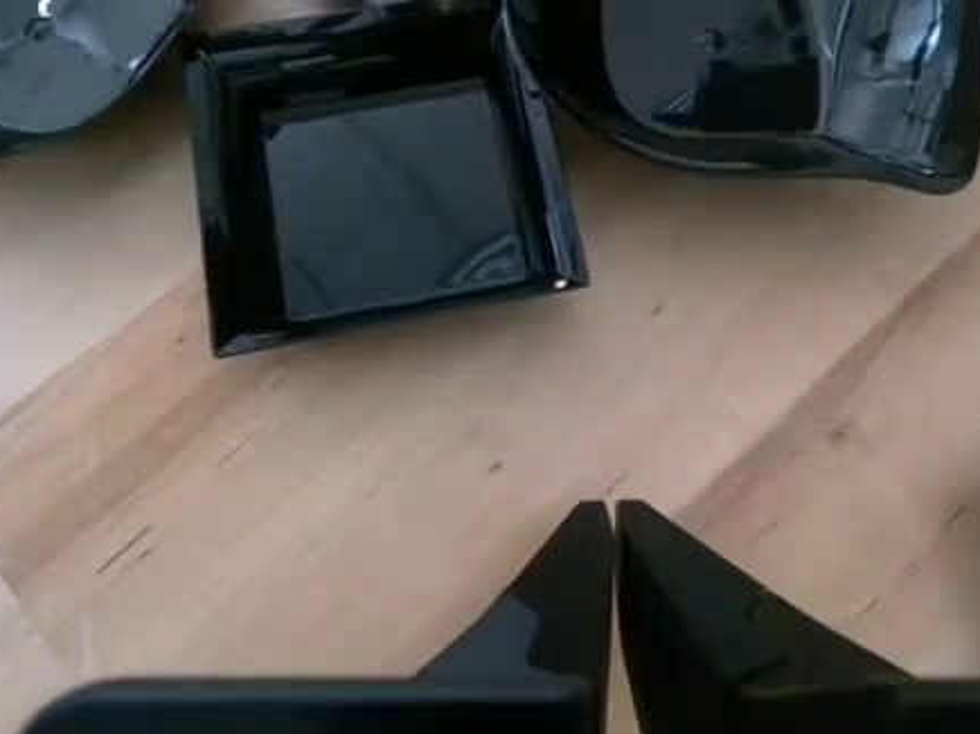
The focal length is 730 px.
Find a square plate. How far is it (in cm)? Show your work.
Pixel: (386, 210)
Edge pixels: (199, 198), (551, 132)
Apparent size = √((551 − 199)² + (198 − 132)²) = 358 px
Physical size ≈ 6.3 cm
Depth = focal length × physical size / apparent size = 730 × 6.3 / 358 = 12.8 cm
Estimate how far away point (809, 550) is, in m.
0.127
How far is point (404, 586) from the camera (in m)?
0.125
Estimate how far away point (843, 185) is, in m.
0.144
